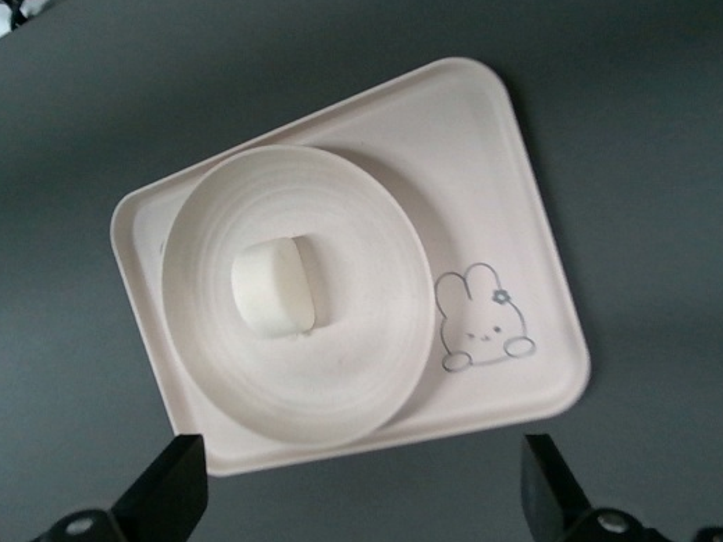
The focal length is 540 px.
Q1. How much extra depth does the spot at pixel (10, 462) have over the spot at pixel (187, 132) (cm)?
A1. approximately 11.0 centimetres

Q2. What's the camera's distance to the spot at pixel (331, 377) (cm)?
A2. approximately 36.8 centimetres

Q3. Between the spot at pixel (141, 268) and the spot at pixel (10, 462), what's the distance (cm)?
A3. approximately 23.8 centimetres

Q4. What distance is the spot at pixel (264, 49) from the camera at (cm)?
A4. approximately 35.5 centimetres

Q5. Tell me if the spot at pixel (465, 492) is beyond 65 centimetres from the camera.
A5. no

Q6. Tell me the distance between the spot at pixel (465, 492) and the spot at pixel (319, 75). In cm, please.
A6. approximately 28.6 centimetres

